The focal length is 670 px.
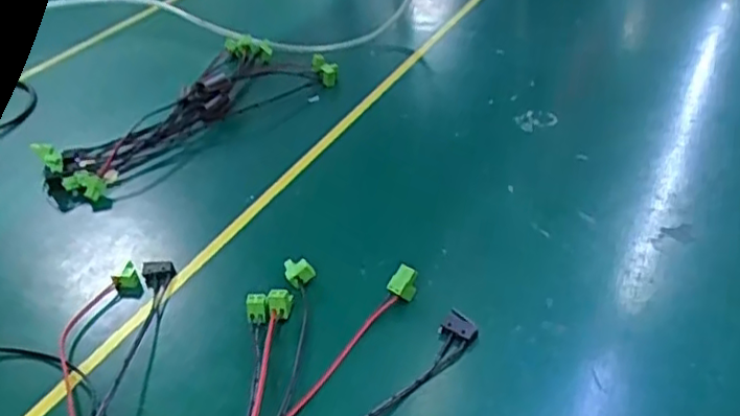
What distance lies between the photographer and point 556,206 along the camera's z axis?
472 millimetres

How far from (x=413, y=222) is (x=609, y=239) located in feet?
0.461

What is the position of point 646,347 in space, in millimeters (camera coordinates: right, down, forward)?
(149, 75, 362)

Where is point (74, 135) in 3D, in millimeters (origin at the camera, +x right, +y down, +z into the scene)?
(-430, -106, 979)

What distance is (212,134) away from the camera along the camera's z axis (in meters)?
0.616

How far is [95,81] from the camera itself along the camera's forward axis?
0.930m

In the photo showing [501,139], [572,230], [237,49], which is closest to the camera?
[572,230]

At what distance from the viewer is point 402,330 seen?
15.89 inches

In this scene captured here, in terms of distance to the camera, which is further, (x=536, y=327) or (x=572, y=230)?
(x=572, y=230)

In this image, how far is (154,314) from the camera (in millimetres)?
431

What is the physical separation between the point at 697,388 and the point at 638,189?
0.180 meters

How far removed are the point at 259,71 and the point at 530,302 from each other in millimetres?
457

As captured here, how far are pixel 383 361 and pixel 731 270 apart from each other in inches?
8.43

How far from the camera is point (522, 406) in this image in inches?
13.52

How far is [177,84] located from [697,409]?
754mm

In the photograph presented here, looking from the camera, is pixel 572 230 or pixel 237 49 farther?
pixel 237 49

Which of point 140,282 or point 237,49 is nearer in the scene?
point 140,282

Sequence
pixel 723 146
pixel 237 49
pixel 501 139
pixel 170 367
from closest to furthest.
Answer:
pixel 170 367, pixel 723 146, pixel 501 139, pixel 237 49

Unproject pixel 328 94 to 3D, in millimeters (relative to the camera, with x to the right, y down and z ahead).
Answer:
(-42, -116, 688)

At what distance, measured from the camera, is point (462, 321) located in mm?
382

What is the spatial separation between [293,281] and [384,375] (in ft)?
0.294

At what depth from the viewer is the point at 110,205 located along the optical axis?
55.0cm

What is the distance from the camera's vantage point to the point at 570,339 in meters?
0.371
